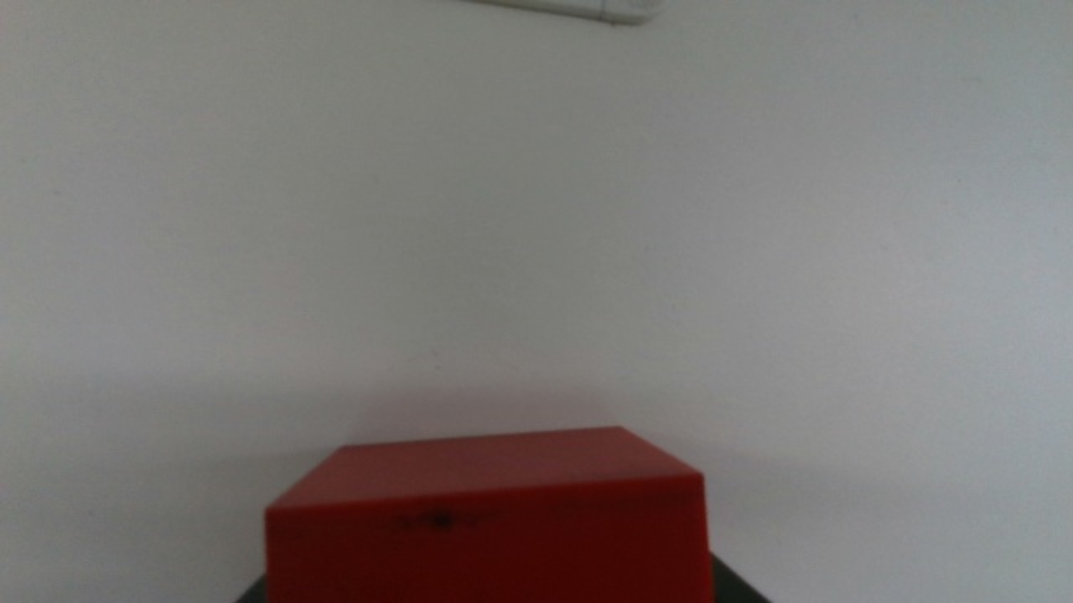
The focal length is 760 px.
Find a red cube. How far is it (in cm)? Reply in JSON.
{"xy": [554, 516], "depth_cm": 10.2}
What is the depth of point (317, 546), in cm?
9.7
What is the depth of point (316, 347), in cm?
14.9
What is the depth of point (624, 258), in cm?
15.2
